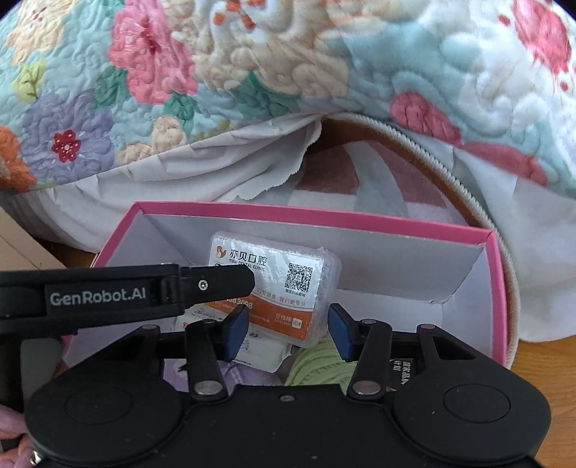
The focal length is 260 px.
Q1. I want to know how far the brown round zipped cushion at (424,158) is from the white packet at (266,350). Give it in inches.
A1. 6.1

Q2. Which one's further back, the white packet at (266,350) or the spot at pixel (302,416)?
A2. white packet at (266,350)

Q3. Do you think the brown round zipped cushion at (424,158) or the spot at pixel (189,169) is closer to the camera?
A3. brown round zipped cushion at (424,158)

Q4. What's the camera depth reading for the green yarn ball at (320,363) (inches)?
A4. 5.8

Q5. Between the spot at pixel (283,320) and the spot at pixel (343,240), which is at greater depth?
A5. spot at pixel (343,240)

Q6. Estimate how far from the lens the spot at pixel (111,77) is. Give it in inches.
A6. 8.2

